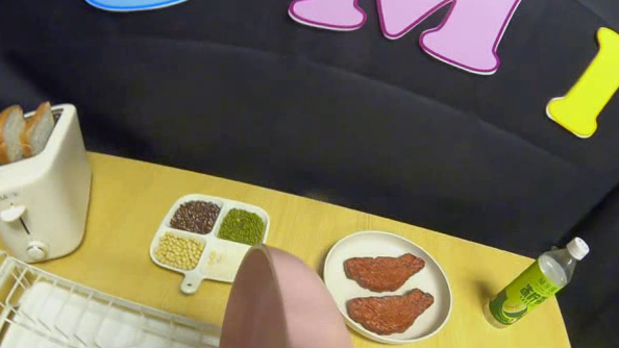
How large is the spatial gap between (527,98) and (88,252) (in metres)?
0.781

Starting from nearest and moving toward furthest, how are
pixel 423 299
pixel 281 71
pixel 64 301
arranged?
pixel 64 301 < pixel 423 299 < pixel 281 71

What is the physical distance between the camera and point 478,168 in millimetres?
634

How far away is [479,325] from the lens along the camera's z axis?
43.5cm

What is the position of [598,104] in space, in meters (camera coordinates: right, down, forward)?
(0.578, -0.218, 0.512)

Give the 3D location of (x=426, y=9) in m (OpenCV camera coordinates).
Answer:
(0.167, -0.311, 0.460)

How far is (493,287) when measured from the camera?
51.3cm

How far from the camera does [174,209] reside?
1.630 ft

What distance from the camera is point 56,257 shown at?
0.373 meters

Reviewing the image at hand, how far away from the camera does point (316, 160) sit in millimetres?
647

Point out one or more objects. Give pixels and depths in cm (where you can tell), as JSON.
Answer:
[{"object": "green bottle", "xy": [535, 282], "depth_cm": 38.6}, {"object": "pink plate", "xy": [285, 343]}, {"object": "white toaster", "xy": [34, 185]}]

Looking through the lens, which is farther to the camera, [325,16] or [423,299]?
[325,16]

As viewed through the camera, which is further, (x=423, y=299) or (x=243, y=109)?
(x=243, y=109)

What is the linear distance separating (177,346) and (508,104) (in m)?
0.671

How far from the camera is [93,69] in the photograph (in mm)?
523

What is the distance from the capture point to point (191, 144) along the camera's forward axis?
63.2 cm

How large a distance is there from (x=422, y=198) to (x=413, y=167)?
0.317ft

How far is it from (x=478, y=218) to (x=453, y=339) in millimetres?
401
